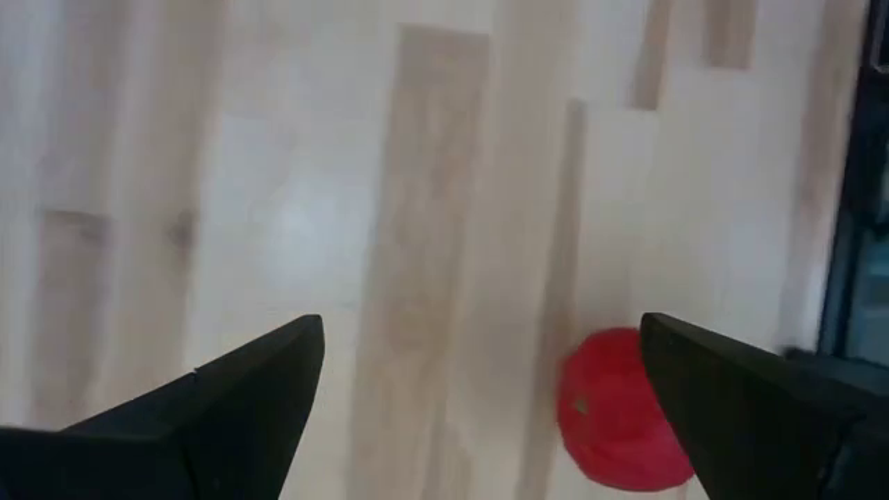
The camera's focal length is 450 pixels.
(1) What horizontal-and-vertical displacement aligns the gripper with the red round fruit at (621, 445), in centimeters?
Solution: right 5.7 cm, then down 7.2 cm
(2) remaining TCP advance to the red round fruit at (621, 445), in centimeters?
Solution: 4.0 cm
